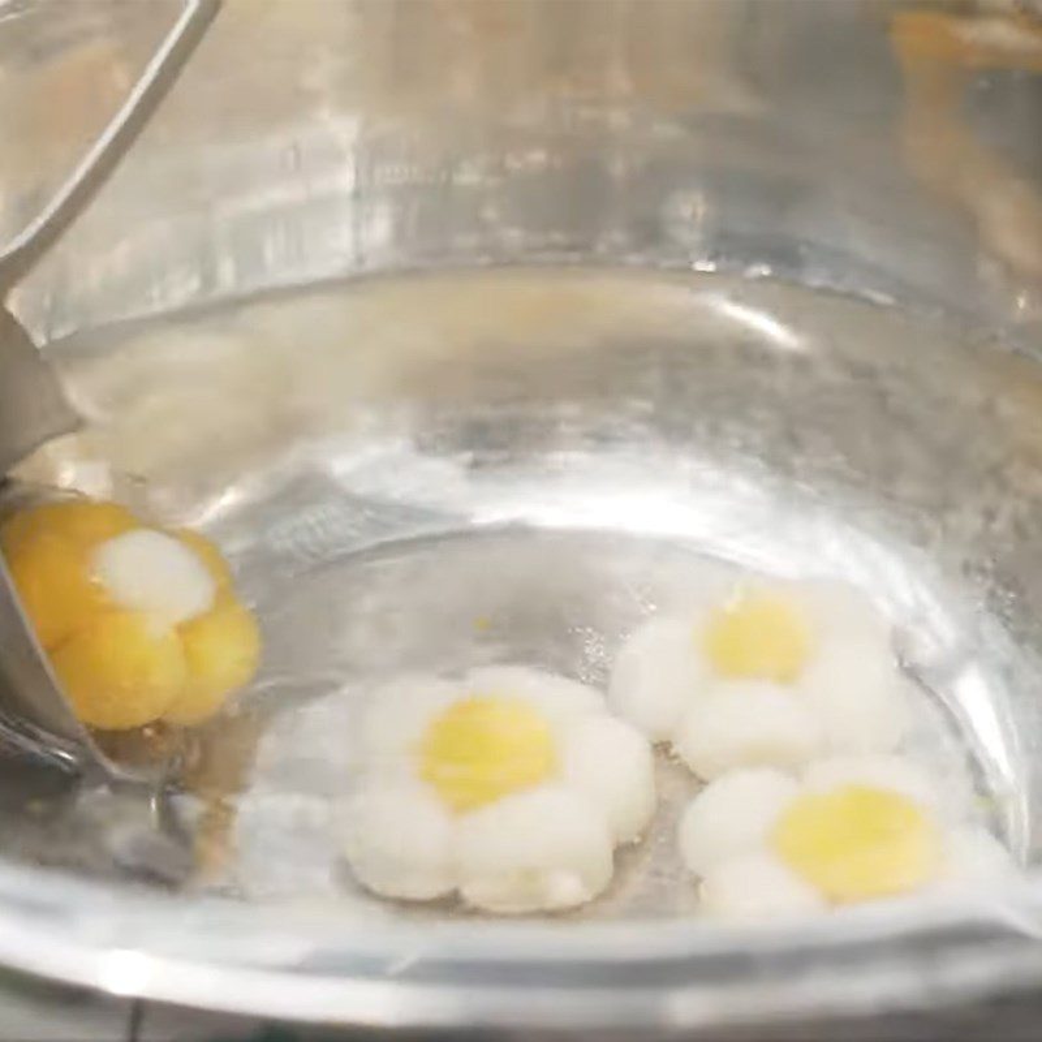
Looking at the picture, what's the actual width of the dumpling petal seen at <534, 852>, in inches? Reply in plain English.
The physical width of the dumpling petal seen at <534, 852> comes out to 0.9 in.
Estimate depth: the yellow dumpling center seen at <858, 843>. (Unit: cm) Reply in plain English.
In this image, the depth of the yellow dumpling center seen at <858, 843> is roughly 43.9 cm.
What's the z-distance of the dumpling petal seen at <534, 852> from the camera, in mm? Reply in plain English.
Relative to the camera, the dumpling petal seen at <534, 852> sits at a depth of 461 mm.
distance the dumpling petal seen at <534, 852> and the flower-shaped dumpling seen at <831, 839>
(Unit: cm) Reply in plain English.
The dumpling petal seen at <534, 852> and the flower-shaped dumpling seen at <831, 839> are 5.0 cm apart.
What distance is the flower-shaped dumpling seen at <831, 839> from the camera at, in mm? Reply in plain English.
From the lens, the flower-shaped dumpling seen at <831, 839> is about 438 mm away.
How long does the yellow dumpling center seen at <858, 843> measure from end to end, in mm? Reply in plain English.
Based on the photo, the length of the yellow dumpling center seen at <858, 843> is estimated at 25 mm.
